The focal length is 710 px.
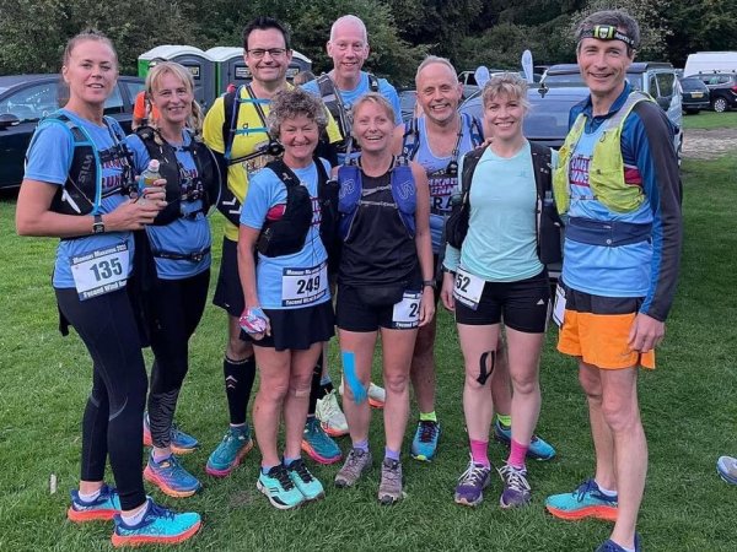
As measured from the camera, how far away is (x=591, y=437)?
152 inches

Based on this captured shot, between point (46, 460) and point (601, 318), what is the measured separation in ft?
9.09

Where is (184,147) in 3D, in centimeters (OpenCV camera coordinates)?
(-82, -57, 314)

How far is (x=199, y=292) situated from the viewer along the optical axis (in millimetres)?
3266

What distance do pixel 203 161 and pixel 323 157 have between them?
59 centimetres

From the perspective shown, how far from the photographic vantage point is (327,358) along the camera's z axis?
4.62 m

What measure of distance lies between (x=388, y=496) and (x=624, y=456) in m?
1.07

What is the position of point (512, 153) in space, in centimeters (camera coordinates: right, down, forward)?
(62, -53, 306)

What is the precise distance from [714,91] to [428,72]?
29.8 meters

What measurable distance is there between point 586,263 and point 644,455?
0.79m

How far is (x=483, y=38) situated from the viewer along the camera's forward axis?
128 feet

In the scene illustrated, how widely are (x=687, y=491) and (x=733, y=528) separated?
0.30 metres

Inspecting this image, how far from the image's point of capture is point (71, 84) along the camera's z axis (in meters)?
2.64

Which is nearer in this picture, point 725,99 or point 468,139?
point 468,139

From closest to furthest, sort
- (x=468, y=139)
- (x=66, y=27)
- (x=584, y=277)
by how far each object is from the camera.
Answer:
(x=584, y=277) → (x=468, y=139) → (x=66, y=27)

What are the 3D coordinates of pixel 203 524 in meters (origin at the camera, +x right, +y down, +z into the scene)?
(-0.72, 1.08, 3.06)

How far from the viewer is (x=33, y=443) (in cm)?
374

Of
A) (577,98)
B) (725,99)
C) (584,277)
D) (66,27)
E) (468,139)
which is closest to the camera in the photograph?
(584,277)

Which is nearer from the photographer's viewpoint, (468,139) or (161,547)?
(161,547)

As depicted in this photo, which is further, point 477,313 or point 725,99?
point 725,99

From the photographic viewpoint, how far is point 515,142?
10.0 feet

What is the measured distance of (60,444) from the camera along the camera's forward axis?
3.75 meters

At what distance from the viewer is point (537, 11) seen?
4381 centimetres
